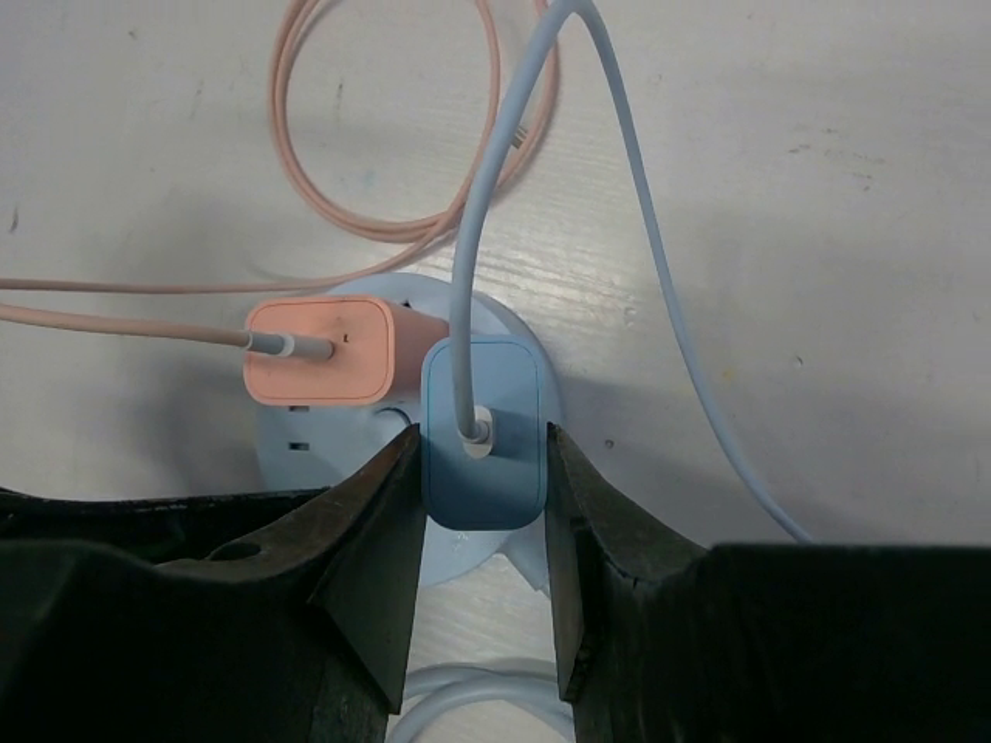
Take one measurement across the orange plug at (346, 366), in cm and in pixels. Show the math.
Physical span ≈ 2.5 cm
Edge pixels: (346, 296), (346, 404)
Span in the image = 404 - 296 = 108 px
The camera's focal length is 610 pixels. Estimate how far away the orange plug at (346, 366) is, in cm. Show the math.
Distance = focal length × physical span / span in the image = 610 × 2.5 / 108 = 14.1 cm
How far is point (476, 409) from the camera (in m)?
0.133
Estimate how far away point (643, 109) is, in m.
0.198
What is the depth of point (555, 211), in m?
0.206
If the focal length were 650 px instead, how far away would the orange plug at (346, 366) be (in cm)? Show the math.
Distance = focal length × physical span / span in the image = 650 × 2.5 / 108 = 15.0 cm
